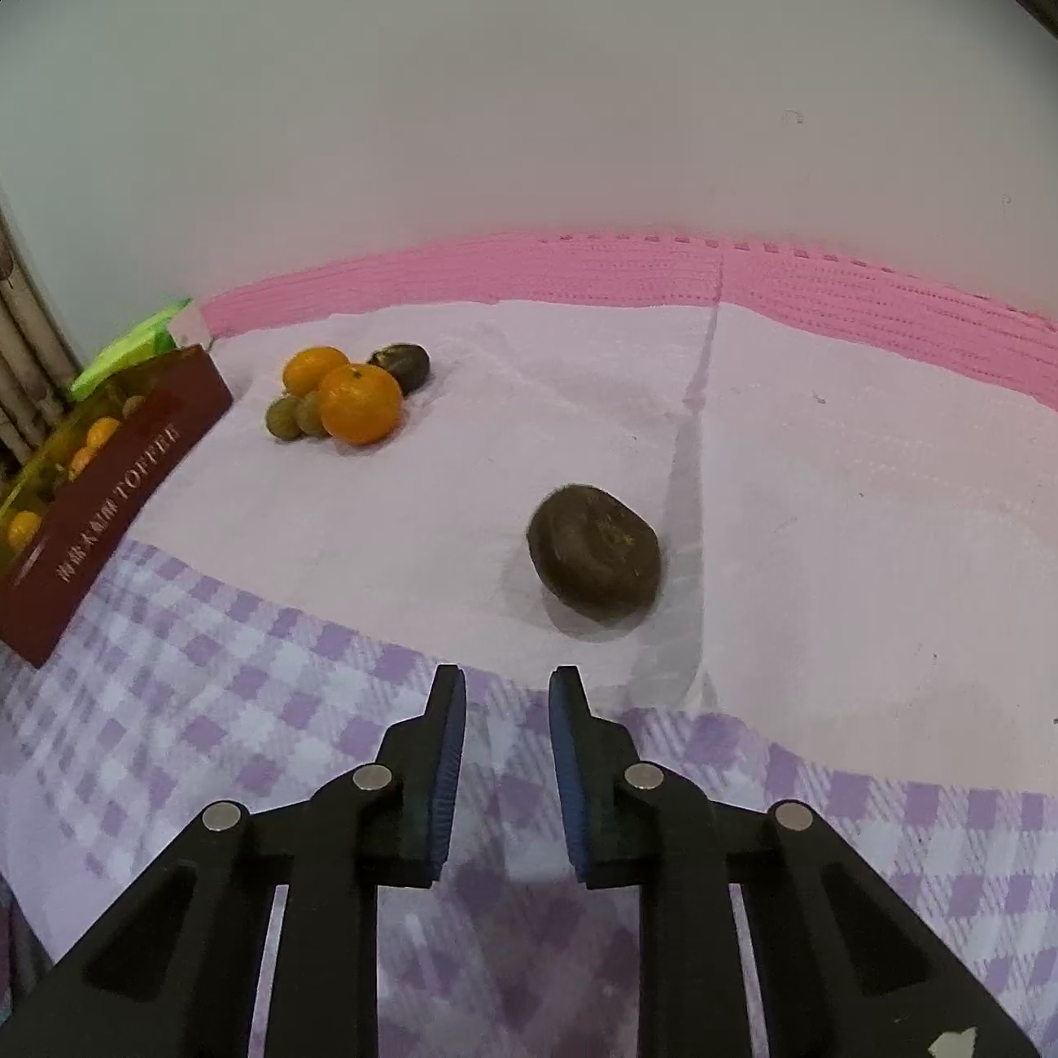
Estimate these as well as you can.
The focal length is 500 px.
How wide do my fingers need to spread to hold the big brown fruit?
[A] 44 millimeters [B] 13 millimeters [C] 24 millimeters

A

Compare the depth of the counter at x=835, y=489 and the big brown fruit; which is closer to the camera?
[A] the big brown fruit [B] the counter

A

